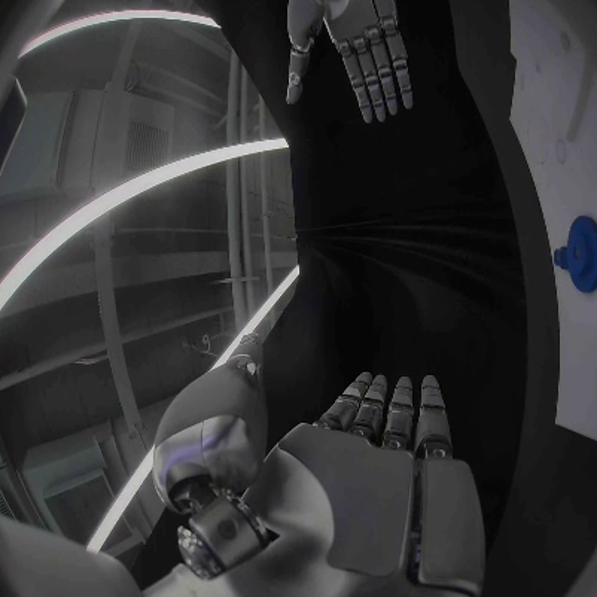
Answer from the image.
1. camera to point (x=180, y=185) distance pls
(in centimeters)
Approx. 193.7 cm.
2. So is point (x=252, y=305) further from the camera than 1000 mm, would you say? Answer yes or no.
Yes.
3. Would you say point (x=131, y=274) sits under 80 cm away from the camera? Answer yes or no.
No.
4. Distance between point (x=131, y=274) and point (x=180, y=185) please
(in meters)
Approx. 0.954 m.
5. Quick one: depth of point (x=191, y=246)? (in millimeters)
Approx. 2064 mm.
